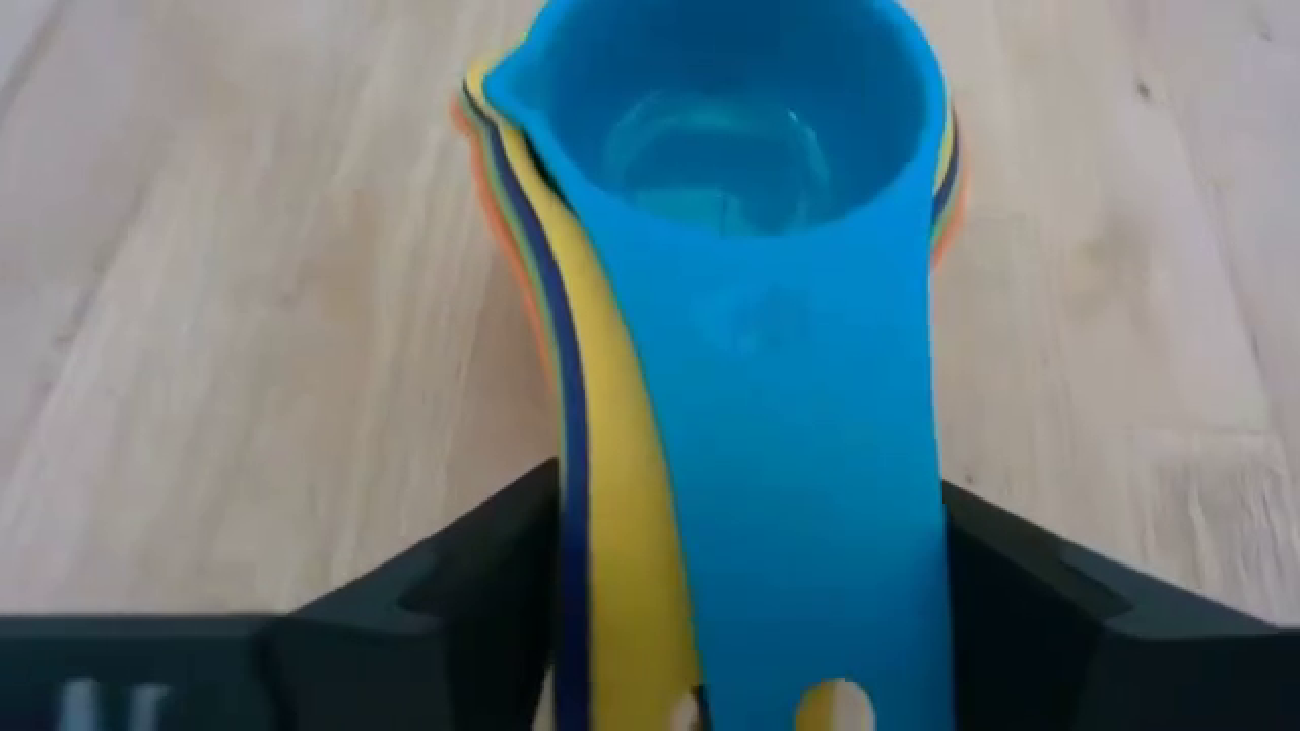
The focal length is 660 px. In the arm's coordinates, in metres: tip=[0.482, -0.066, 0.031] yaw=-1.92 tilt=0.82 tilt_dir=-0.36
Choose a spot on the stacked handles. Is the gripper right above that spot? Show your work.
Stacked handles: at (813, 510)
Where the gripper would land: (716, 481)
Gap right in the picture ≈ 0.008 m
Gap up in the picture ≈ -0.012 m
Picture right, in the arm's axes = (cos(yaw), sin(yaw)) = (cos(-1.92), sin(-1.92)) = (-0.342, -0.940)
Picture up, in the arm's axes = (-sin(yaw), cos(yaw)) = (0.940, -0.342)
Move = gap right * picture right + gap up * picture up = 0.008 * (-0.342, -0.940) + (-0.012) * (0.940, -0.342) = (-0.014, -0.003) m
Target = tip + move = (0.482, -0.066) + (-0.014, -0.003) = (0.468, -0.069) m
Length of the move = sqrt((-0.014)^2 + (-0.003)^2) = 0.014 m
Lined up (within 0.02 m)? 0.014 < 0.02, so yes
